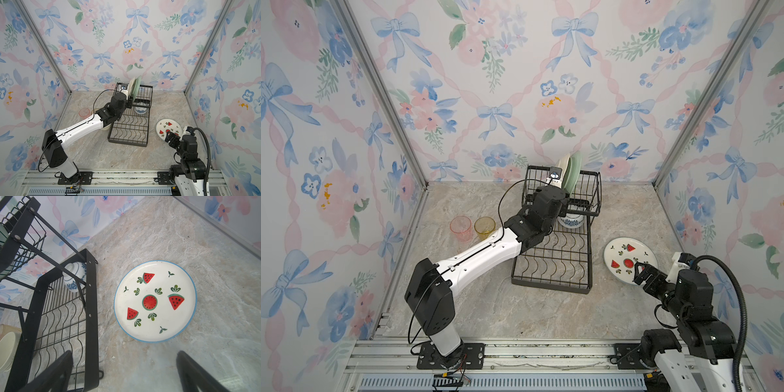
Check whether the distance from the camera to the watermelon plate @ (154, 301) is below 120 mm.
no
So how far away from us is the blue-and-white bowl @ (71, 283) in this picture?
about 369 mm
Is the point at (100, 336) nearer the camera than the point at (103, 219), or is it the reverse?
the point at (100, 336)
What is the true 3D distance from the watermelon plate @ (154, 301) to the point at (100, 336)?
about 182 mm
